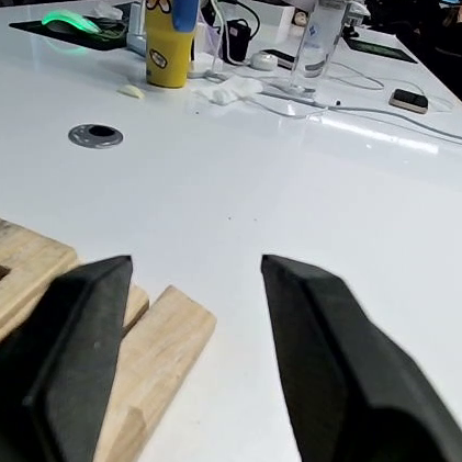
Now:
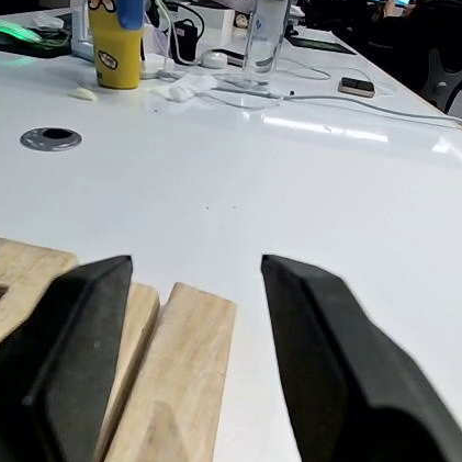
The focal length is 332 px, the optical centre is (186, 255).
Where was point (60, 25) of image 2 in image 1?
[119, 16]
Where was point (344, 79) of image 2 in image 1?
[397, 91]
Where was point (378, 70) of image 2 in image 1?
[437, 83]
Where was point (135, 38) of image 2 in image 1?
[186, 40]
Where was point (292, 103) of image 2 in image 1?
[337, 114]
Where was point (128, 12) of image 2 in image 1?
[182, 15]
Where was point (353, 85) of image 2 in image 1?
[406, 98]
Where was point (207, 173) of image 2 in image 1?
[236, 183]
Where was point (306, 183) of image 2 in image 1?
[333, 202]
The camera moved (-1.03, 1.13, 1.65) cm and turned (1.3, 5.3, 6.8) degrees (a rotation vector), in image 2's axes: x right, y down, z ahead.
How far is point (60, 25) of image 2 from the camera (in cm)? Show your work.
Same point in image 1: (119, 16)
Lens distortion: small
With the camera's turn undone = (119, 16) rotated by (-1.3, -5.3, -6.8) degrees = (60, 32)
Parallax in y = 32 − 25 = 7 px, too small to triangulate
Depth by eye ≈ 87.0 cm
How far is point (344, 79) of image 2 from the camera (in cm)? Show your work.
Same point in image 1: (397, 91)
Lens distortion: small
With the camera's turn undone = (397, 91) rotated by (-1.3, -5.3, -6.8) degrees = (335, 87)
Parallax in x = 335 − 344 = -9 px, too small to triangulate
Depth by eye ≈ 74.4 cm
